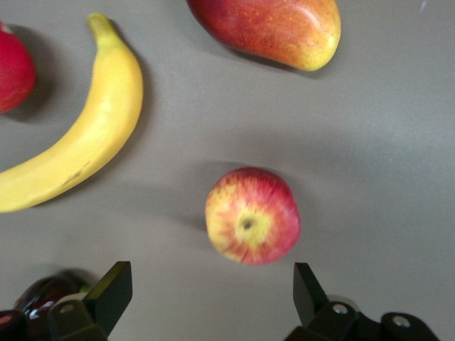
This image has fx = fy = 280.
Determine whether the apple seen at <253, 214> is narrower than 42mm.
no
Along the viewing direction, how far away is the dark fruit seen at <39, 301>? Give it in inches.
approx. 9.1in
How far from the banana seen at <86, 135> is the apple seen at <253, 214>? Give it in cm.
approx. 14.0cm
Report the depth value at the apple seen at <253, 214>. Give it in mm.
approx. 192mm
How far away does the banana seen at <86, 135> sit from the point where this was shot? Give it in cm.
approx. 20.9cm
